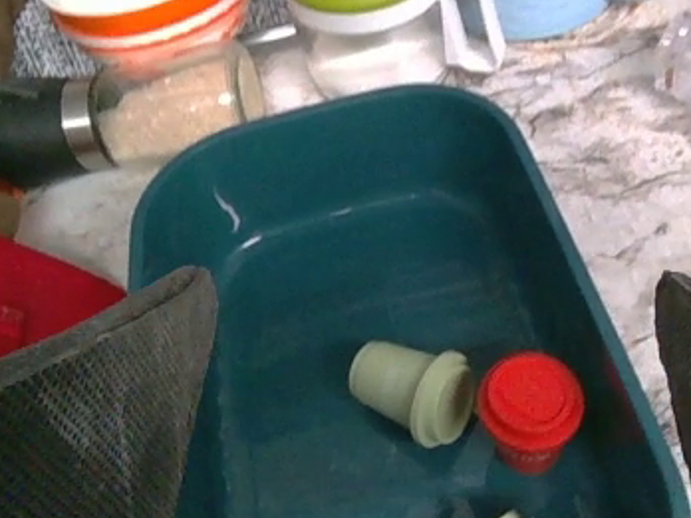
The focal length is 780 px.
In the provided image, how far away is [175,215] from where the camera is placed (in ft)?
1.127

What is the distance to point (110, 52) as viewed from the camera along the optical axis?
0.422 metres

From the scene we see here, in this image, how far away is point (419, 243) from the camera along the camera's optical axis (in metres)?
0.364

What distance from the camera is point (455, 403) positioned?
0.291 m

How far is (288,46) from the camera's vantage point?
483 mm

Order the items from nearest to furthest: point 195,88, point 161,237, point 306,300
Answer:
point 161,237
point 306,300
point 195,88

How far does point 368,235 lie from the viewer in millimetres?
373

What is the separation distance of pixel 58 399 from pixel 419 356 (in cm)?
20.9

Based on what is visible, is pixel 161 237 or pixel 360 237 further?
pixel 360 237

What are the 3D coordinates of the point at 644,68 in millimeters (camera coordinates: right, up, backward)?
(167, 106, -413)

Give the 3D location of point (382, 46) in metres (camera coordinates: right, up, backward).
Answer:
(0.019, 0.111, -0.402)

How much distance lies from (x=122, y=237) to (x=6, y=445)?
0.333m

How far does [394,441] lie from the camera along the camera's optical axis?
311mm

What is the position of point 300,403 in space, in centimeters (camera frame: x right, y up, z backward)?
(-1.8, -5.9, -33.0)

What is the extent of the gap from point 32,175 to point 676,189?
32.4cm

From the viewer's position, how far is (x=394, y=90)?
1.123ft

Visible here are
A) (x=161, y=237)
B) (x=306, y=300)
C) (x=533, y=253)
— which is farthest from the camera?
(x=306, y=300)

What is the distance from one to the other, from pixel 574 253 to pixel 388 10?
0.546 ft

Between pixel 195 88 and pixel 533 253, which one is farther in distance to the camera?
pixel 195 88

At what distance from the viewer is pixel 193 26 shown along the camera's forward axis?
1.363 feet

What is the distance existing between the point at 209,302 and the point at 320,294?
204 mm

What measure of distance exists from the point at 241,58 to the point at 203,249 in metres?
0.107
